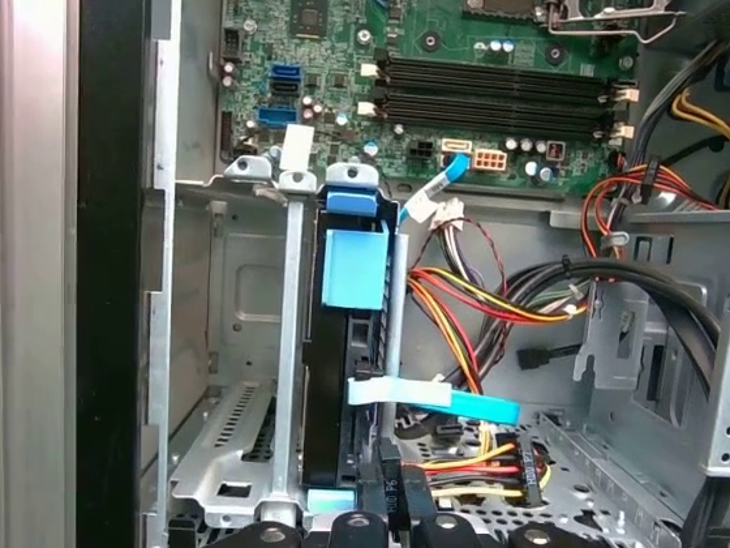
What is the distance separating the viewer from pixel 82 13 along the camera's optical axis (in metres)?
0.148

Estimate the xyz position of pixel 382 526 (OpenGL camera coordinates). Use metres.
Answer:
(0.004, -0.054, -0.109)

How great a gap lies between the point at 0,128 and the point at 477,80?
0.959 ft

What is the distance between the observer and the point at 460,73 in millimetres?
304

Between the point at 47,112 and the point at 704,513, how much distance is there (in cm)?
40.2

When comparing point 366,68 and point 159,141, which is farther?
point 366,68

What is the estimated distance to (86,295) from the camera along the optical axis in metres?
0.155

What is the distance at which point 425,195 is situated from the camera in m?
0.265

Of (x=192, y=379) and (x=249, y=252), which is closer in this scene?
(x=192, y=379)

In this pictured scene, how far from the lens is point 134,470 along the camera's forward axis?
0.162 m

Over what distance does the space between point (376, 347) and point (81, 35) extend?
0.438ft

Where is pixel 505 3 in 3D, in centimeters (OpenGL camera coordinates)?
(8.2, 15.9, -30.6)

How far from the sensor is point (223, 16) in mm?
299

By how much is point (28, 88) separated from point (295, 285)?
0.256 m

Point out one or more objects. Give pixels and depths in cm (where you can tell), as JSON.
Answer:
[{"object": "disk", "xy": [350, 360], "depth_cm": 18.3}, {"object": "blue flat cable", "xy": [437, 393]}]

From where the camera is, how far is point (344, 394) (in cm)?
18.4

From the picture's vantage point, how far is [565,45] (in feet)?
1.021

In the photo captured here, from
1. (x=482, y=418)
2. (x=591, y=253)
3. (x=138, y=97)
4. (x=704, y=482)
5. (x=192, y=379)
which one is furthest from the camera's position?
(x=591, y=253)
